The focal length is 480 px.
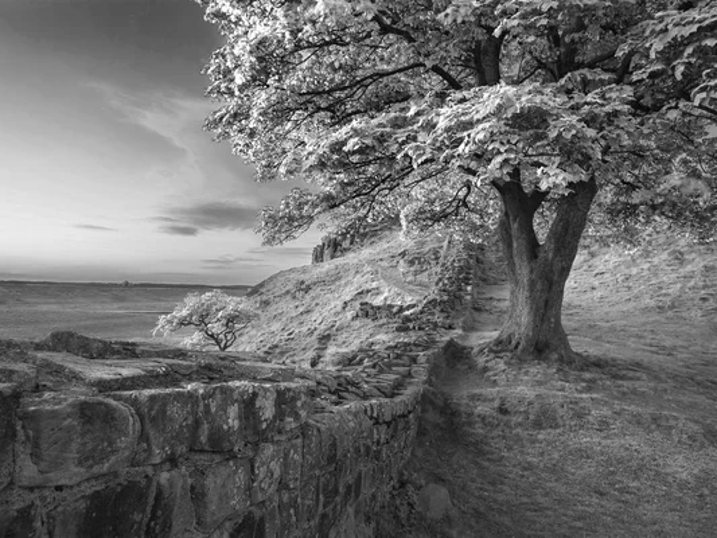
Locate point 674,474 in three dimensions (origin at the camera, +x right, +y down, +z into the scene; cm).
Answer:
(445, 289, 677)

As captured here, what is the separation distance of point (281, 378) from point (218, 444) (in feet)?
3.82

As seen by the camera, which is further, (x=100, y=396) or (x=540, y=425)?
(x=540, y=425)

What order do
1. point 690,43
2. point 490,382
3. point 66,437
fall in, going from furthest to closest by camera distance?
point 490,382 → point 690,43 → point 66,437

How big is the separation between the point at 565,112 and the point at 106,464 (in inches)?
260

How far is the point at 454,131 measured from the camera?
7065mm

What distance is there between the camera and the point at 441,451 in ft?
24.3

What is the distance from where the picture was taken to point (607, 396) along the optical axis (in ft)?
30.5

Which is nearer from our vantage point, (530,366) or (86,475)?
(86,475)

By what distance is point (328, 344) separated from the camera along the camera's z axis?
16728 mm

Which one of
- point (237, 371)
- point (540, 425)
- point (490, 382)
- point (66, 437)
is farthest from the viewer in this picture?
point (490, 382)

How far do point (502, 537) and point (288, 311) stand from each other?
18.7 meters

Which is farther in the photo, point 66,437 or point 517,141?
point 517,141

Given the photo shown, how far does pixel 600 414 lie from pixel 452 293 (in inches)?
409

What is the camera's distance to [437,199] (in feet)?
47.7

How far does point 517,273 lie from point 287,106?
261 inches

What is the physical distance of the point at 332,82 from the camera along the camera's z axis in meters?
10.00

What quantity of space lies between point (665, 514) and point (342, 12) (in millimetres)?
7582

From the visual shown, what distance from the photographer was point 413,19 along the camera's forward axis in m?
8.26

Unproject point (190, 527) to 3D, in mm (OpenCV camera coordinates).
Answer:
(-856, 1318, 2430)

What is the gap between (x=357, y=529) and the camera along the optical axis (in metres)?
4.51

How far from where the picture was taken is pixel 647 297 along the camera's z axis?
1926 cm

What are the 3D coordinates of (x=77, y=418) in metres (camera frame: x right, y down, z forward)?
(-1.14, 0.61, 1.93)
